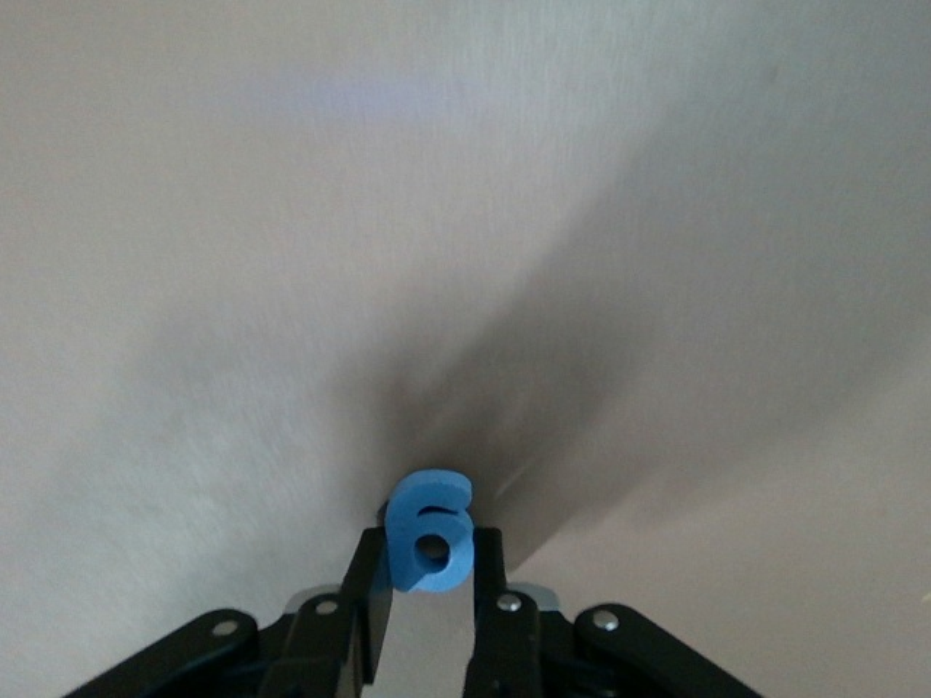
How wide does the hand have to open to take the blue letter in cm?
2.3
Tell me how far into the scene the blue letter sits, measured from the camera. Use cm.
14.9
